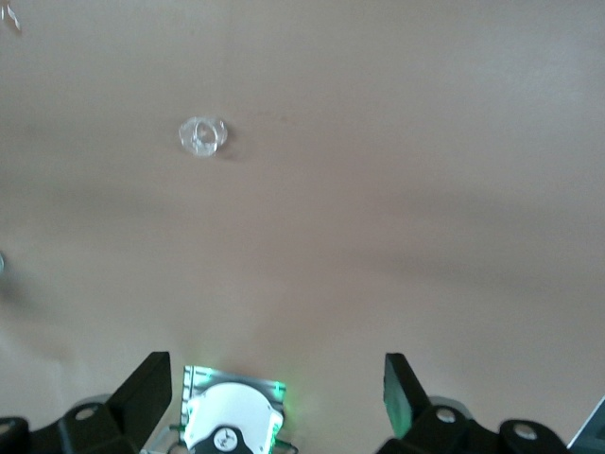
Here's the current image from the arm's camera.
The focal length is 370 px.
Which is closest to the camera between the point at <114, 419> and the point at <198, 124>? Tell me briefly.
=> The point at <114, 419> is closest.
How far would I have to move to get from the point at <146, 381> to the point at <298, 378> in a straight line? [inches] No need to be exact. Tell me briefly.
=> roughly 24in
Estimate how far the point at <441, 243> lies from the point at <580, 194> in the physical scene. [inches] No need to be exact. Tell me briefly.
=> 8in or so.
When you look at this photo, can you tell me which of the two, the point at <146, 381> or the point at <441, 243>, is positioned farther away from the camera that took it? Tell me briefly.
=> The point at <441, 243> is further.
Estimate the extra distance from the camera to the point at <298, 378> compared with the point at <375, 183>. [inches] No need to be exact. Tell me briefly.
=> Roughly 6in farther from the camera.
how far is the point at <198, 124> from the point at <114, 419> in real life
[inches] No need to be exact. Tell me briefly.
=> It's about 19in.
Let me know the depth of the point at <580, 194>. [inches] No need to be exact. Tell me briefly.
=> Close to 21in.
